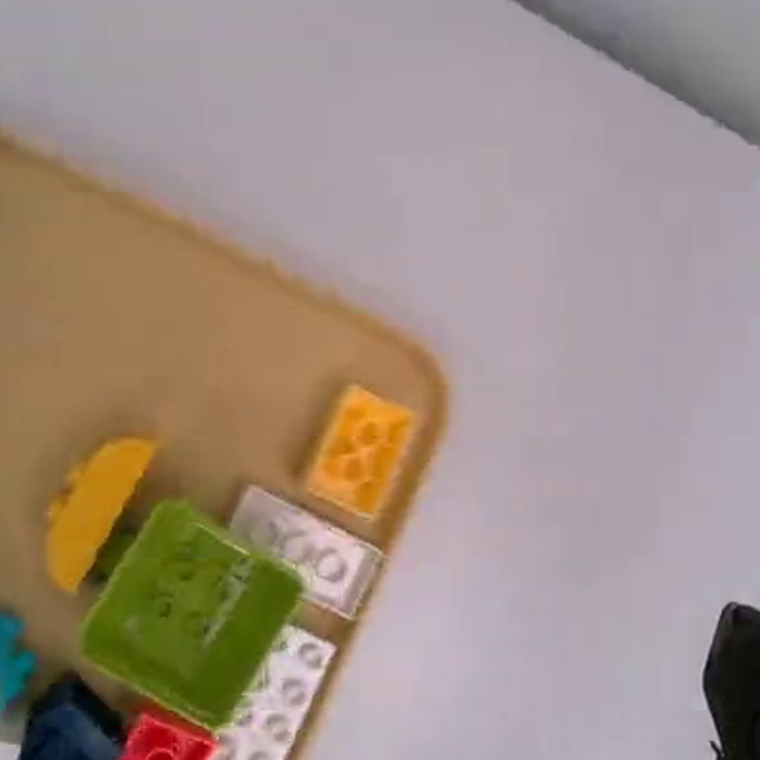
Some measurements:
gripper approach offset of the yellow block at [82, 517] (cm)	16
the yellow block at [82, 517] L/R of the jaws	left
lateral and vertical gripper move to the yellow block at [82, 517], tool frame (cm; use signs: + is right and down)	-10, 10
